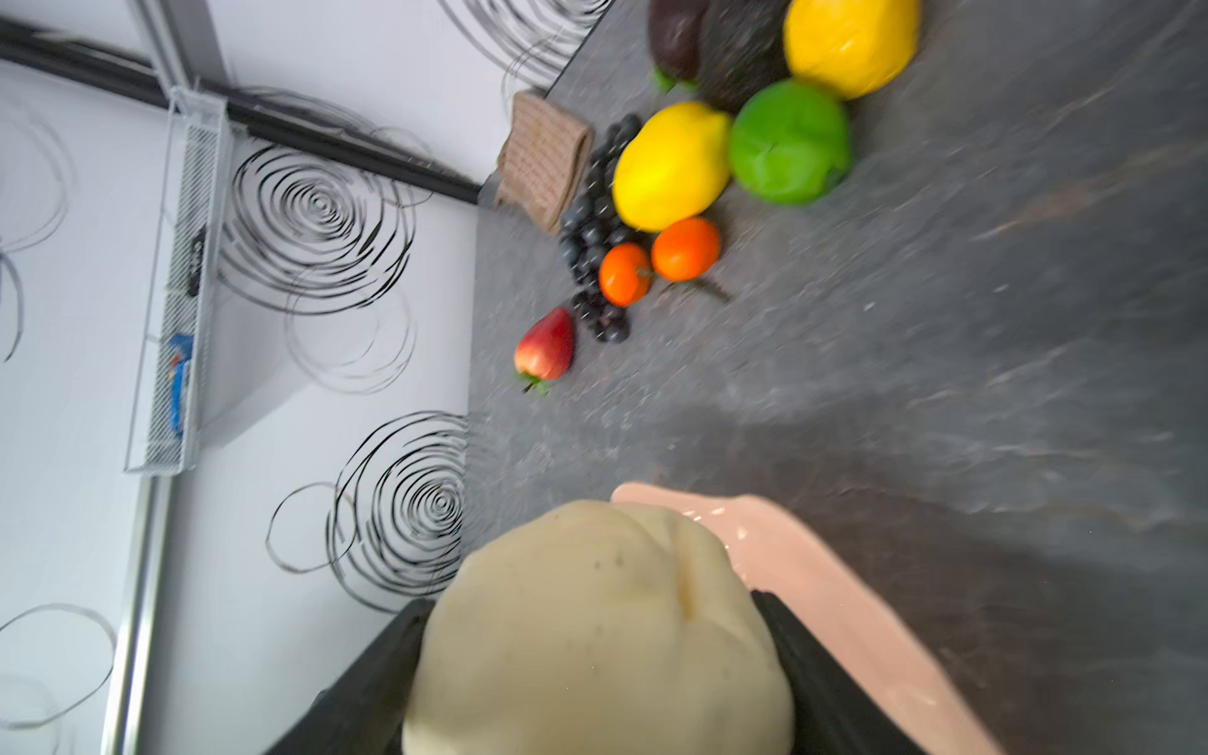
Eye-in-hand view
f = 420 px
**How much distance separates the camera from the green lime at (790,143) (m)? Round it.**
0.20 meters

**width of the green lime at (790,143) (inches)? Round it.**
2 inches

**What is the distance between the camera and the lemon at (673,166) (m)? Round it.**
0.25 meters

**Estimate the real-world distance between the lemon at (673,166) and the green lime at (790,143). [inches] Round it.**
3 inches

